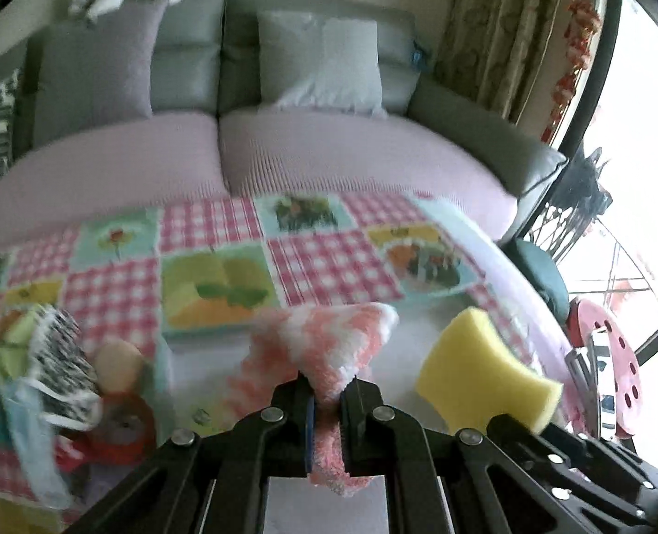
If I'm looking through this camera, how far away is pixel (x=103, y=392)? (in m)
approx. 0.147 m
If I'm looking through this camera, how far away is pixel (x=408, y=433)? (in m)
approx. 0.064 m
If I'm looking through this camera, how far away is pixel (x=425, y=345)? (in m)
approx. 0.246 m
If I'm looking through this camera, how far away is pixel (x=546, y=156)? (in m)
approx. 0.643 m
